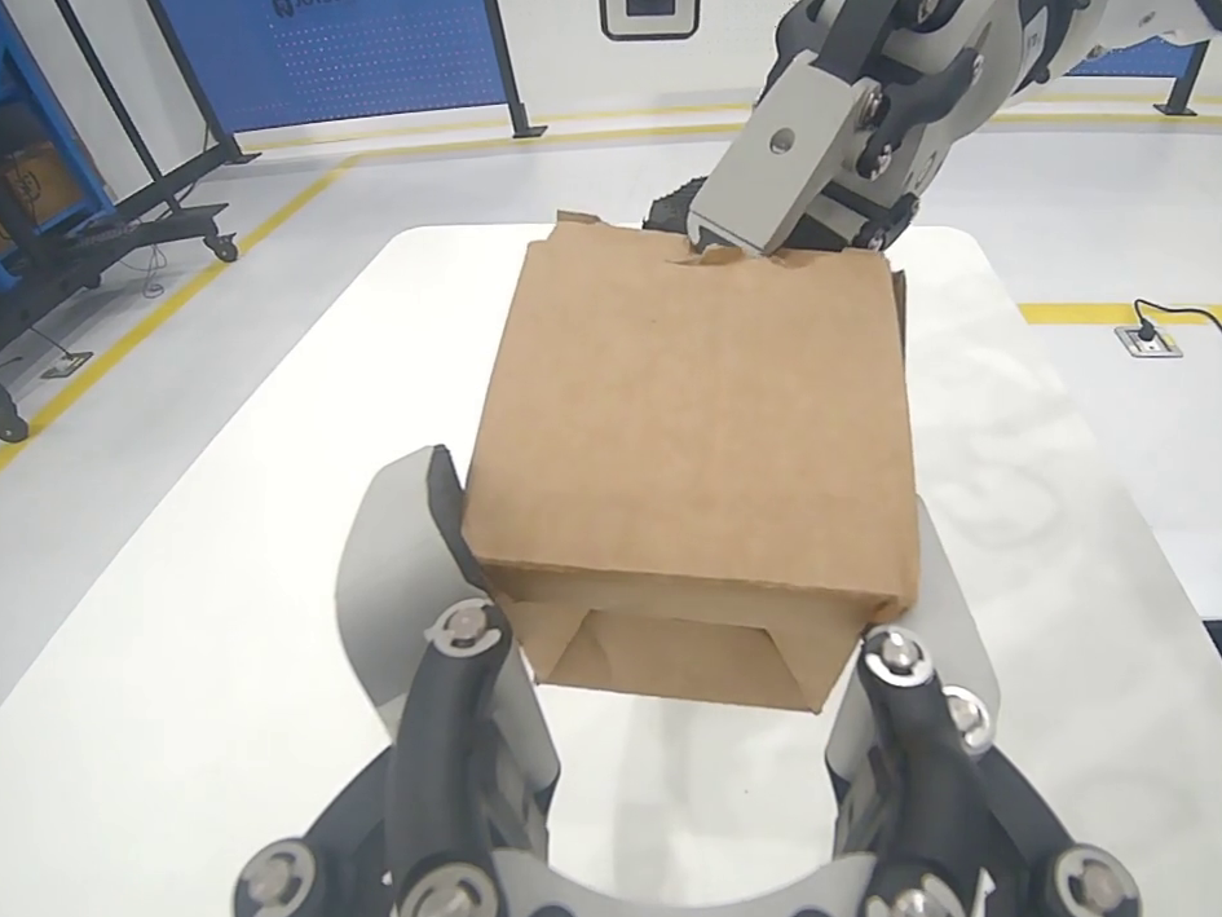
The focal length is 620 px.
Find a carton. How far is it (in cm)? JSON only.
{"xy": [698, 418], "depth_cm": 11.5}
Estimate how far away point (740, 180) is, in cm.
13.7
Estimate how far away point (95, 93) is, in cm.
221.9
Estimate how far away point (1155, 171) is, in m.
2.085
